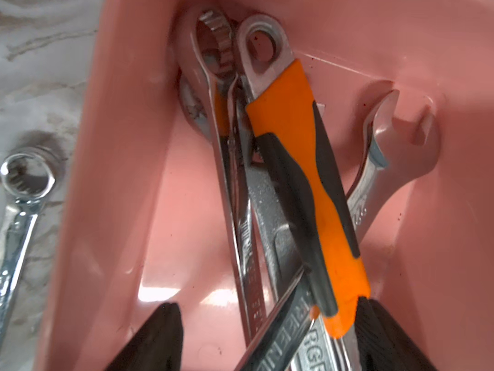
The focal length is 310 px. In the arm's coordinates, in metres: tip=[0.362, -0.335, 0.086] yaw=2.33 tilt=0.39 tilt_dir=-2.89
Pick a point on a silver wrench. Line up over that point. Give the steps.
Silver wrench: pixel (32, 168)
Spot straight below the gripper: (255, 264)
Error right in the image ≈ -0.098 m
Error up in the image ≈ 0.033 m
Image right, in the arm's axes = (cos(yaw), sin(yaw)) = (cos(2.33), sin(2.33)) = (-0.688, 0.725)
Image up, in the arm's axes = (-sin(yaw), cos(yaw)) = (-0.725, -0.688)
Move = error right * image right + error up * image up = -0.098 * (-0.688, 0.725) + 0.033 * (-0.725, -0.688) = (0.043, -0.094) m
New position = tip + move = (0.362, -0.335) + (0.043, -0.094) = (0.405, -0.429) m
Length of the move = sqrt(0.043^2 + (-0.094)^2) = 0.103 m
Lined up already (within 0.02 m)? 0.103 >= 0.02, so no
